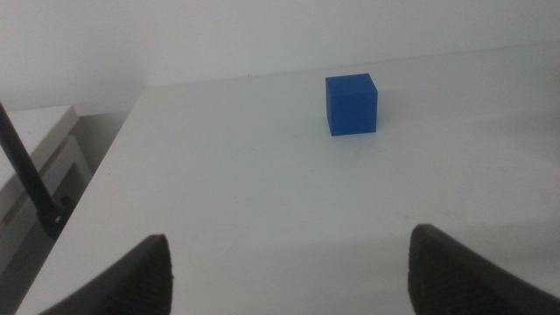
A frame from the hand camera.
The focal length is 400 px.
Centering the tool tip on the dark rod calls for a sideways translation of 0.300 m left.
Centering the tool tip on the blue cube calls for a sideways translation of 0.073 m right.
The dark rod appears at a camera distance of 0.438 m.
